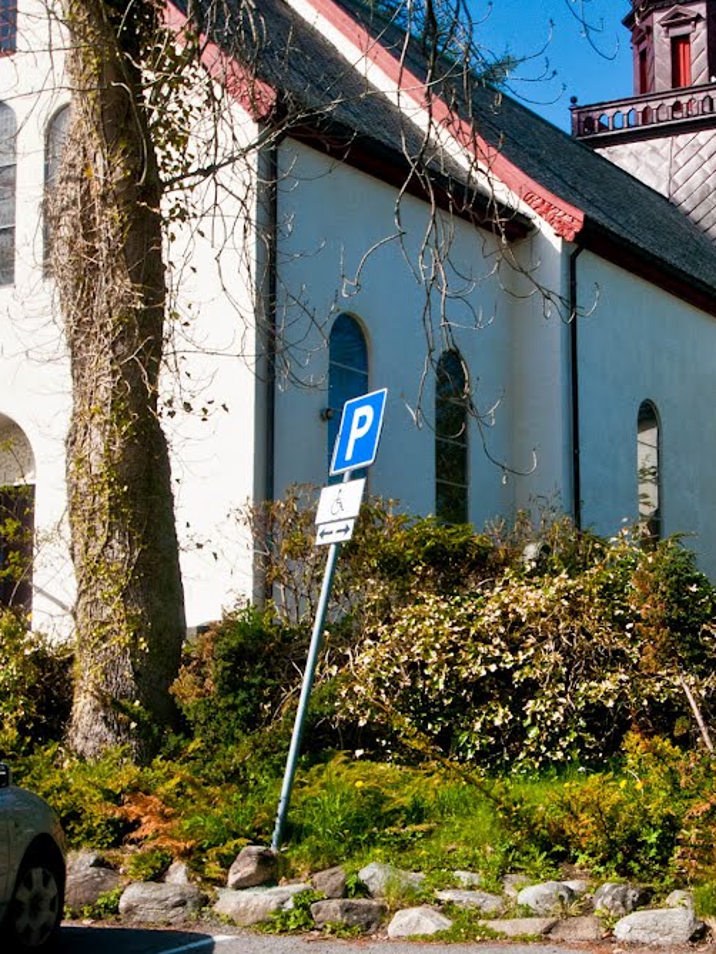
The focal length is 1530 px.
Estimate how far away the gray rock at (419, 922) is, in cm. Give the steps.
Endpoints: (385, 929), (451, 922)
Actual size ≈ 34.0 cm
Size in the image = √((451 - 385)² + (929 - 922)²) = 66 px
Distance from the camera = focal length · actual size / size in the image = 1530 · 34.0 / 66 = 788.2 cm
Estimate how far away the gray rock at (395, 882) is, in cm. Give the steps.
Endpoints: (358, 872), (421, 889)
Actual size ≈ 36.0 cm
Size in the image = √((421 - 358)² + (889 - 872)²) = 65 px
Distance from the camera = focal length · actual size / size in the image = 1530 · 36.0 / 65 = 847.4 cm
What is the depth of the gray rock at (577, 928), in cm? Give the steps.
Endpoints: (551, 929), (606, 929)
Actual size ≈ 27.1 cm
Size in the image = 606 - 551 = 55 px
Distance from the camera = focal length · actual size / size in the image = 1530 · 27.1 / 55 = 753.9 cm
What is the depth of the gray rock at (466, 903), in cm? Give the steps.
Endpoints: (436, 891), (504, 909)
Actual size ≈ 37.0 cm
Size in the image = √((504 - 436)² + (909 - 891)²) = 70 px
Distance from the camera = focal length · actual size / size in the image = 1530 · 37.0 / 70 = 808.7 cm
